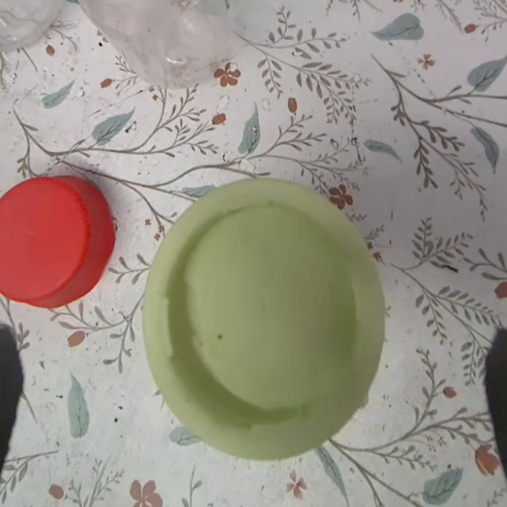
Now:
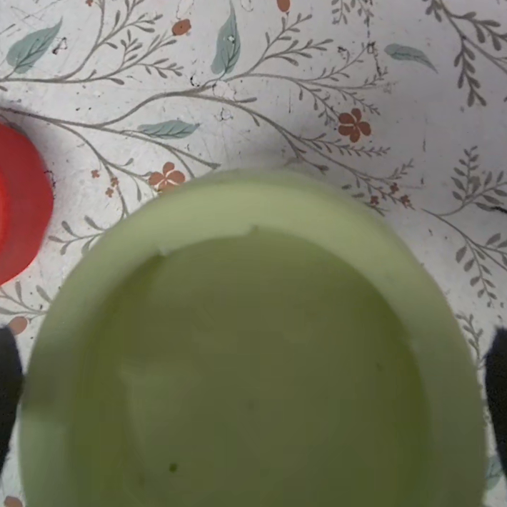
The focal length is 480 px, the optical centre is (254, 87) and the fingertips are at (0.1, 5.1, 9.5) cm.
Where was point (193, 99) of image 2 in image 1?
[223, 171]
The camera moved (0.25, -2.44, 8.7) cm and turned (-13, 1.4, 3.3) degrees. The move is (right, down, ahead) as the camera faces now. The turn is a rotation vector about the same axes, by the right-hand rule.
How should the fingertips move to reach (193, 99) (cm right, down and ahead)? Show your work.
Same point in image 1: (223, 171)
Lens distortion: small, but non-square pixels can throw off triangulation
Depth ≈ 22.5 cm
Right of the camera = (x − centre x) × depth ÷ focal length = (193 − 254) × 22.5 ÷ 480 = -2.9 cm
Down from the camera = (y − centre y) × depth ÷ focal length = (99 − 87) × 22.5 ÷ 480 = 0.6 cm
From the fingertips = (right, down, depth) − fingertips = (-2.9, 0.6, 22.5) − (0.1, 5.1, 9.5) = (-3.0, -4.5, 13.0) cm
Is that point where the fingertips would close? no
